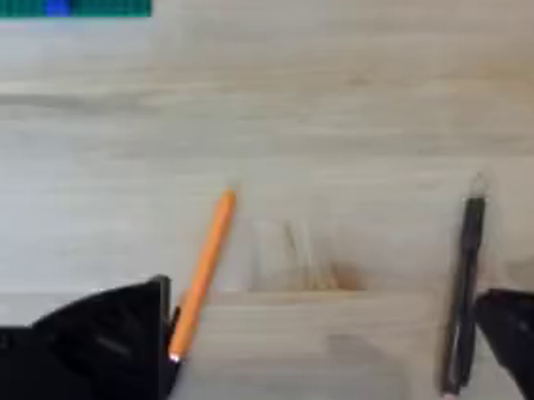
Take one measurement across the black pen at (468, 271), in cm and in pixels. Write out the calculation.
True span ≈ 14.2 cm
Edges: (452, 398), (479, 188)
Apparent span = sqrt((479 - 452)^2 + (398 - 188)^2) = 212 px
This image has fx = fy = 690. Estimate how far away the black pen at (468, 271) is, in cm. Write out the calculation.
Distance from the camera = focal length * true span / apparent span = 690 * 14.2 / 212 = 46.2 cm
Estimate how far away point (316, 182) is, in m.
0.460
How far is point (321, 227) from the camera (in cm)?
45.2
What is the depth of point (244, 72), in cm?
48.1
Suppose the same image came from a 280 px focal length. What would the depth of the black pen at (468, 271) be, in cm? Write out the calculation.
Distance from the camera = focal length * true span / apparent span = 280 * 14.2 / 212 = 18.8 cm
